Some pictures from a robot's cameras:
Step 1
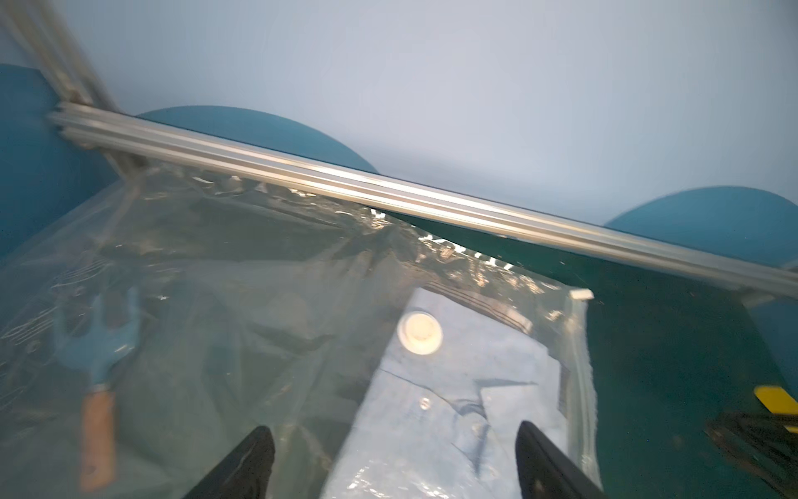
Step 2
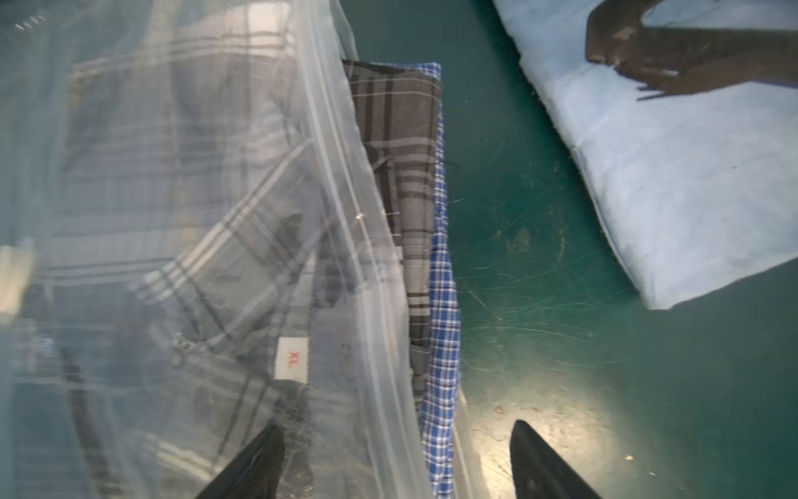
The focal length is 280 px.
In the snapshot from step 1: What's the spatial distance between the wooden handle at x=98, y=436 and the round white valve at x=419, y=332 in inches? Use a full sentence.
The estimated distance from the round white valve at x=419, y=332 to the wooden handle at x=98, y=436 is 13 inches.
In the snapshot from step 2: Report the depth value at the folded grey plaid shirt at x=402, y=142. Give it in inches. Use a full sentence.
Measured from the camera, the folded grey plaid shirt at x=402, y=142 is 6 inches away.
